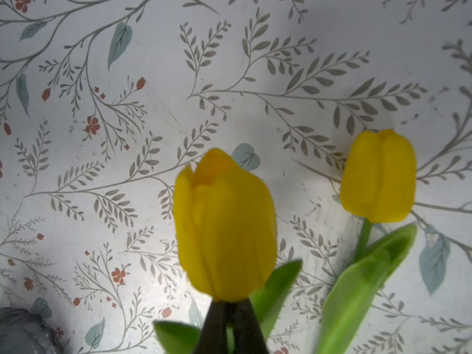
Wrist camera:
tool tip to the orange-tinged yellow flower at (380,173), distance please
[inches] A rough figure will do.
3
